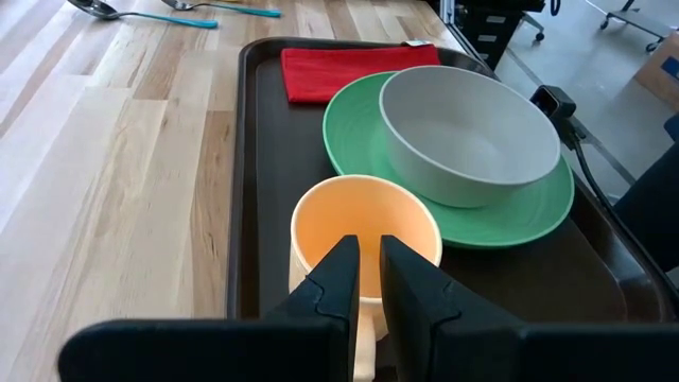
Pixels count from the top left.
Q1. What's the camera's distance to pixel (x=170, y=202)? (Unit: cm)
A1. 30.1 cm

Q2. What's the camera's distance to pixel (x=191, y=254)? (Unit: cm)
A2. 27.1 cm

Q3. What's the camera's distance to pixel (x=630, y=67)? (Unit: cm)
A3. 281.4 cm

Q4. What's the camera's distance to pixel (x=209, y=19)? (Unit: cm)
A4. 53.8 cm

